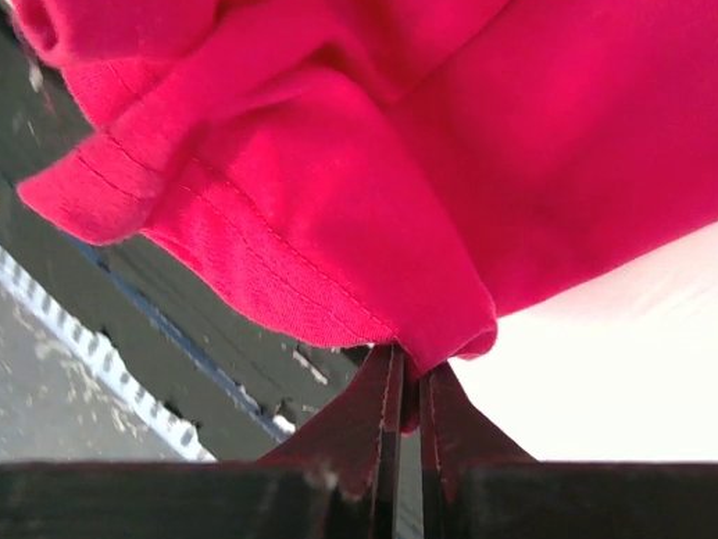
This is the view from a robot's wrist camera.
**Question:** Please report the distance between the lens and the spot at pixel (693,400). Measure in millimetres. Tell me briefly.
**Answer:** Around 172 millimetres.

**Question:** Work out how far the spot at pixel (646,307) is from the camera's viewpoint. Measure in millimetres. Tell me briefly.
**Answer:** Somewhere near 170 millimetres.

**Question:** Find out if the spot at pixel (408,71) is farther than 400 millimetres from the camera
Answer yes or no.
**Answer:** no

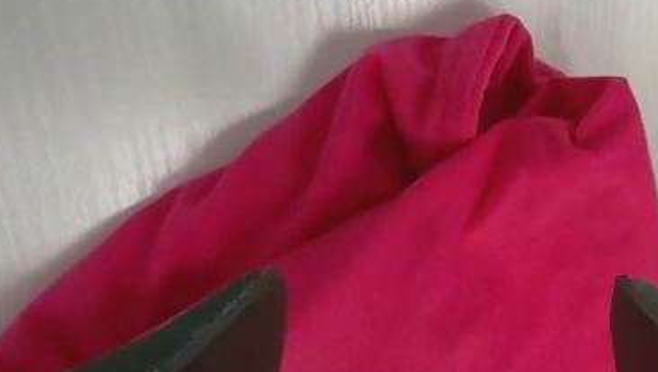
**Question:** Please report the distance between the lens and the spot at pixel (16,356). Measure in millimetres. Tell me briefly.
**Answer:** Around 210 millimetres.

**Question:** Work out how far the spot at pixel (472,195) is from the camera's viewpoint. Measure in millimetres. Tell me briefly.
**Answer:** Somewhere near 206 millimetres.

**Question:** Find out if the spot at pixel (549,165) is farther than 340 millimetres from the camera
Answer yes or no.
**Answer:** no

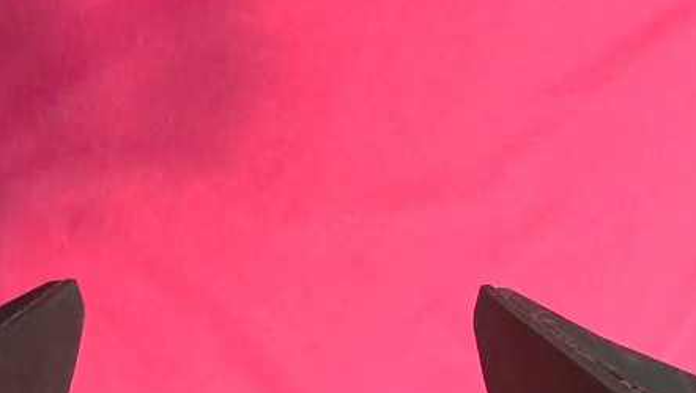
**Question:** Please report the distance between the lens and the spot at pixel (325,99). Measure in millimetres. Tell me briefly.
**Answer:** Around 203 millimetres.

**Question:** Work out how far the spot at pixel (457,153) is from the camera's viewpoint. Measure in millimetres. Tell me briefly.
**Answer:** Somewhere near 237 millimetres.

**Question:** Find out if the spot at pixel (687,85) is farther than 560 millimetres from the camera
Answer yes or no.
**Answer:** no

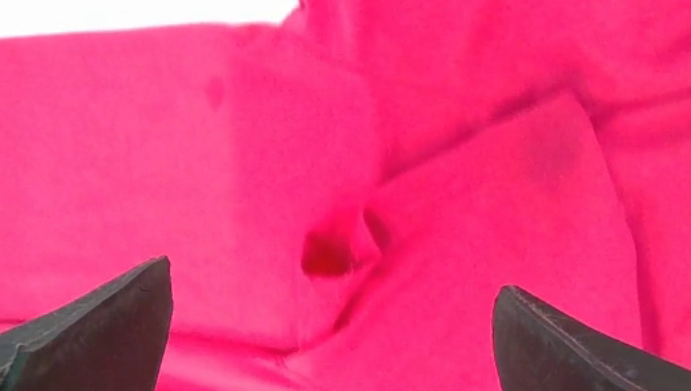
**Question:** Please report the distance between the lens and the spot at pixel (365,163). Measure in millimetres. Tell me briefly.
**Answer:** Around 269 millimetres.

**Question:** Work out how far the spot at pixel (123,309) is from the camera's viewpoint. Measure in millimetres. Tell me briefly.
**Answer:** Somewhere near 118 millimetres.

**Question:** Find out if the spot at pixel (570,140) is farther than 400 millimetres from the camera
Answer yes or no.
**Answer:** no

